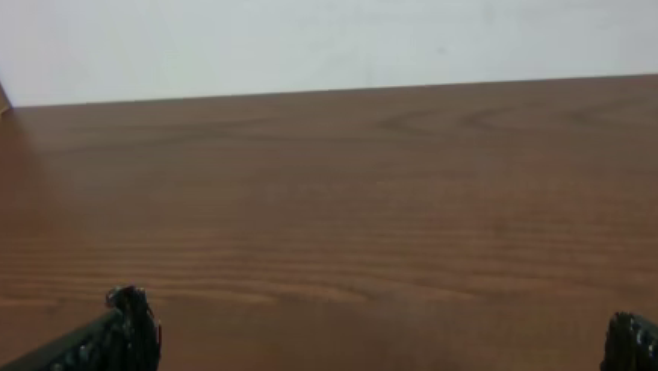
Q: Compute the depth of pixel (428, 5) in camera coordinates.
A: Roughly 54.9 cm.
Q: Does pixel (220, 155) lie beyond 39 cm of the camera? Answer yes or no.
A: Yes.
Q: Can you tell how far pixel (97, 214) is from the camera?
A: 45.7 cm.
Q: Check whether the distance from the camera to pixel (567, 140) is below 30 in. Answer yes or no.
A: Yes.
